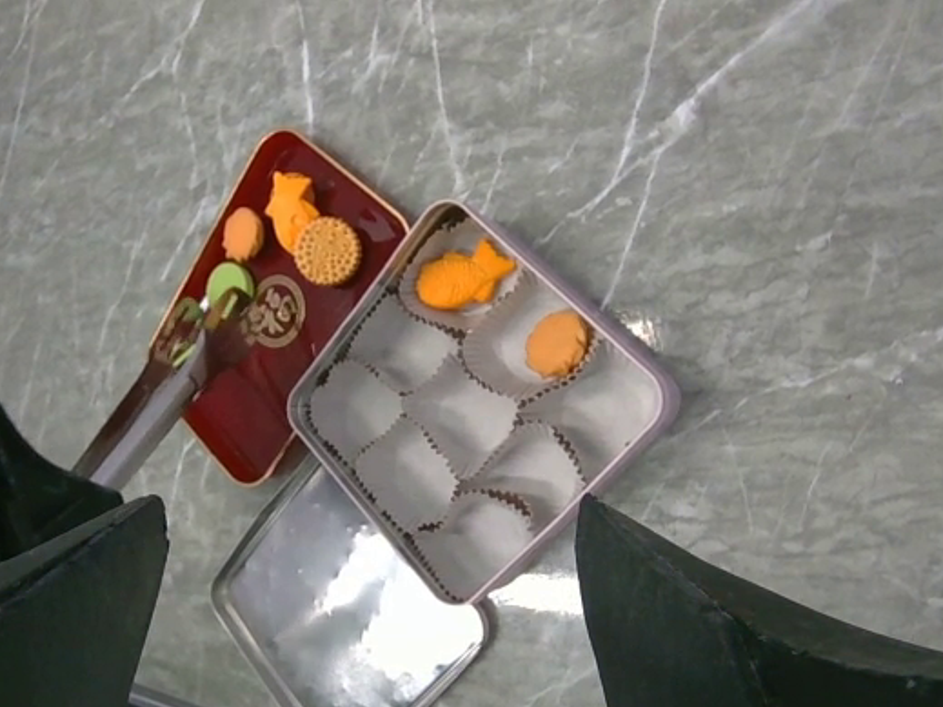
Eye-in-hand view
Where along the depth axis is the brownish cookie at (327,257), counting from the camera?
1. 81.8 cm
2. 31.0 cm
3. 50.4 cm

3

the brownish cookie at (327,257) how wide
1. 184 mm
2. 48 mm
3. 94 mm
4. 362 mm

2

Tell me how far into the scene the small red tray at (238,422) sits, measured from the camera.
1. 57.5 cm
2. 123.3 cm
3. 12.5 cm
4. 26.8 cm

1

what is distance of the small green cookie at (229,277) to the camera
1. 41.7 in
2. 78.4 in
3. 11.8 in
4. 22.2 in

4

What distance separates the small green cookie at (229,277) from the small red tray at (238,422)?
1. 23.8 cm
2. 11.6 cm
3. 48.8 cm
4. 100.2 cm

2

